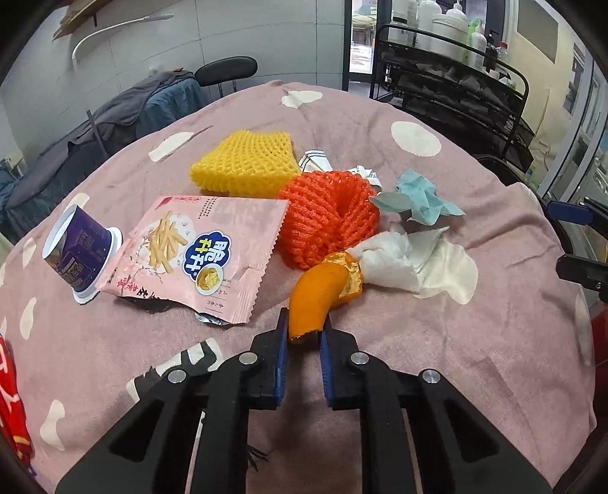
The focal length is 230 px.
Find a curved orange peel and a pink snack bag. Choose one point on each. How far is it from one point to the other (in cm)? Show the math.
Curved orange peel: pixel (319, 287), depth ~ 11.6 cm
Pink snack bag: pixel (201, 252), depth ~ 14.2 cm
Gap in the image plane ~ 7.7 cm
Depth gap = 14.2 - 11.6 = 2.6 cm
Straight-line distance = sqrt(gap in the image plane**2 + depth gap**2) = sqrt(7.7**2 + 2.6**2) = 8.1 cm
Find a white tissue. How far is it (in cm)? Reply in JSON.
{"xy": [391, 259], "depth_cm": 14.5}
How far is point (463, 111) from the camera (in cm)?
46.9
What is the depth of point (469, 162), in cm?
21.0
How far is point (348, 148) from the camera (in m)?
0.229
